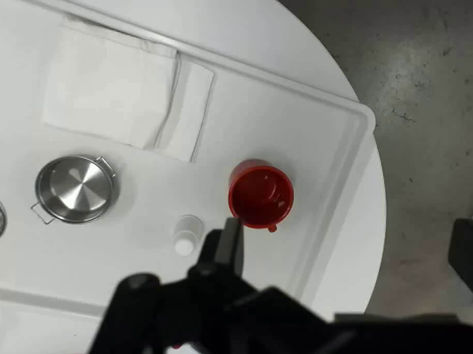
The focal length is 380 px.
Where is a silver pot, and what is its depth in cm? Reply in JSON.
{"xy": [76, 180], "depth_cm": 54.5}
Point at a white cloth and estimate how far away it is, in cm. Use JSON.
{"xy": [112, 71], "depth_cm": 51.2}
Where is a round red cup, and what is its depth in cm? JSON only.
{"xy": [260, 196], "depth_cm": 59.9}
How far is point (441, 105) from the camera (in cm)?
145.2
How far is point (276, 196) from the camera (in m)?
0.58
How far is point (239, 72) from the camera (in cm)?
54.4
